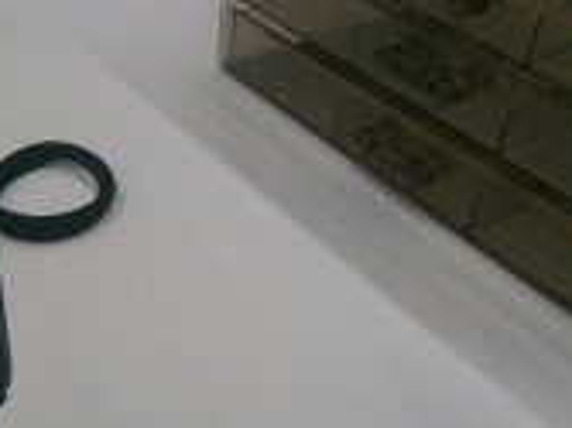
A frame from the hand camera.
Prompt: Depth to the point at (268, 70), please. Give it in inches.
Response: 12.9 inches

Prompt: Which is at a greater distance from the camera, the point at (49, 90) or the point at (440, 388)?
Response: The point at (49, 90)

Prompt: What distance separates the point at (402, 111) from the camera, in inches?
Response: 10.8 inches

Prompt: How far is the point at (474, 426) from me, looking through this camera, in inches?
Response: 8.2 inches

Prompt: How much distance separates the camera from the point at (563, 398), in inches?
Response: 8.7 inches

